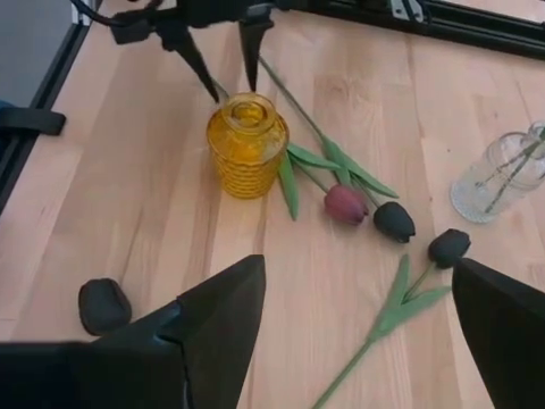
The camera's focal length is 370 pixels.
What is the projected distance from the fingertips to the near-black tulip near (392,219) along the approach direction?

24.3 centimetres

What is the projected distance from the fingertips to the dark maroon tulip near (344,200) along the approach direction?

25.0 centimetres

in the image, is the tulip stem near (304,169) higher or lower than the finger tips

higher

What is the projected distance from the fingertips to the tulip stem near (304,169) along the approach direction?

29.5 centimetres

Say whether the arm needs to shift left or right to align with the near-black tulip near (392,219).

right

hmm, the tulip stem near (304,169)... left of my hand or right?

left

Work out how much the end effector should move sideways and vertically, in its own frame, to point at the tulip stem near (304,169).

left: 3.6 centimetres, down: 4.9 centimetres

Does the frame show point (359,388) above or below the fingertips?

below

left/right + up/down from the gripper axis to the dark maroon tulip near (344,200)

right: 0.6 centimetres, down: 6.8 centimetres

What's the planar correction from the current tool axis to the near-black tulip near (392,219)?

right: 5.3 centimetres, down: 8.6 centimetres

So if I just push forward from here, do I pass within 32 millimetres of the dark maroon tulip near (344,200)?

no

